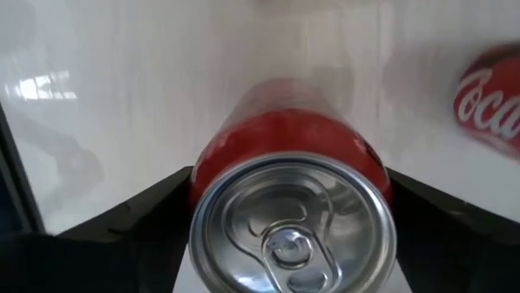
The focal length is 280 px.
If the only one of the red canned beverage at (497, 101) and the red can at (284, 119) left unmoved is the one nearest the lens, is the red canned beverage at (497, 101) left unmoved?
No
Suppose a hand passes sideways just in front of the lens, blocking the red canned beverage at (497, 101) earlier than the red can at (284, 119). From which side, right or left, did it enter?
Right
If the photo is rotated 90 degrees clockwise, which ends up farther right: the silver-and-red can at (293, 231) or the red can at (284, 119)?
The red can
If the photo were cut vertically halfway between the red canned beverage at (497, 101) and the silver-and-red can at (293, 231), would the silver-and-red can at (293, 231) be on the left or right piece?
Left
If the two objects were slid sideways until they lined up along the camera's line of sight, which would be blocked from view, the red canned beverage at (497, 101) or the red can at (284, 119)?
The red canned beverage
